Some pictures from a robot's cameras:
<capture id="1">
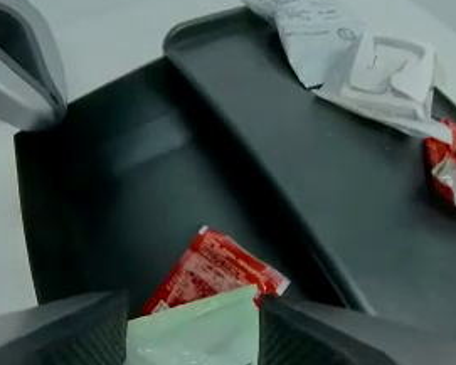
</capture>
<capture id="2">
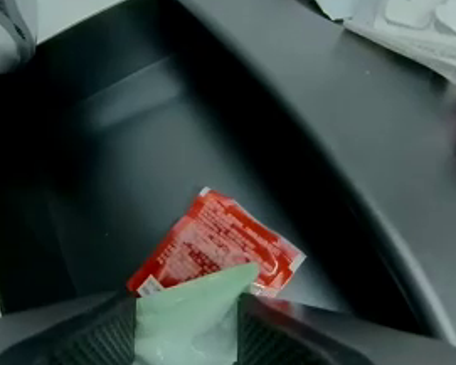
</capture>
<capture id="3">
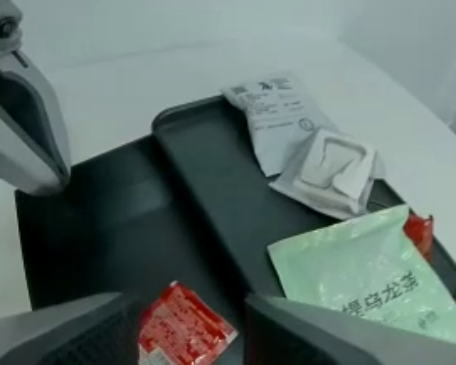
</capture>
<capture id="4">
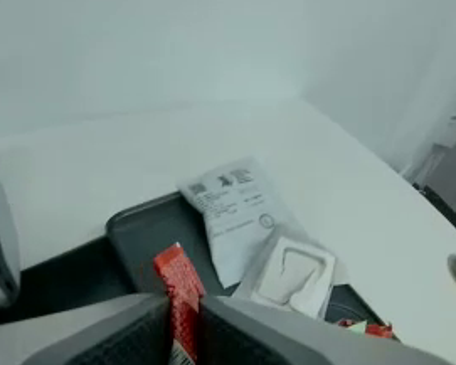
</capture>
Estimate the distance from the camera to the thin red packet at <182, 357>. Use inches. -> 4.0 inches
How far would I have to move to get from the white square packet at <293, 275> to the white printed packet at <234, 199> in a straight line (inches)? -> 3.0 inches
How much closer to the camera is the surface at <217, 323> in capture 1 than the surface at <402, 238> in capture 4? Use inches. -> 9.3 inches
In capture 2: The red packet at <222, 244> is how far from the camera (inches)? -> 4.7 inches
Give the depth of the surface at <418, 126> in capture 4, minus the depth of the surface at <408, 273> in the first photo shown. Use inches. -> 46.7 inches
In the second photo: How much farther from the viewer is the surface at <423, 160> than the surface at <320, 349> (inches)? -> 1.1 inches
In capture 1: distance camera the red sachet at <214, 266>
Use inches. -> 5.7 inches
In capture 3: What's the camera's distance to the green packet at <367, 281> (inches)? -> 5.1 inches
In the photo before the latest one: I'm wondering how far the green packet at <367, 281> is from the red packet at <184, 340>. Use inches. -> 4.9 inches
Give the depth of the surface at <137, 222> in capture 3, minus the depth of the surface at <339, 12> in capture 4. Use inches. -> -12.1 inches
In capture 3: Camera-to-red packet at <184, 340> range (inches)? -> 6.3 inches
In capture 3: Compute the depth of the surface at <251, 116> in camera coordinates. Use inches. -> 7.7 inches
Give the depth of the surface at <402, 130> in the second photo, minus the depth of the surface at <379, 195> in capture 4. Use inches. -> -13.1 inches
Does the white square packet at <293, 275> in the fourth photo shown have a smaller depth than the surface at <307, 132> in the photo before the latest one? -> yes
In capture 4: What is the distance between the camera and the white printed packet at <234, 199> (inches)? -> 8.4 inches
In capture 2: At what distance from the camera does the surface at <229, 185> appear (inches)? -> 5.6 inches
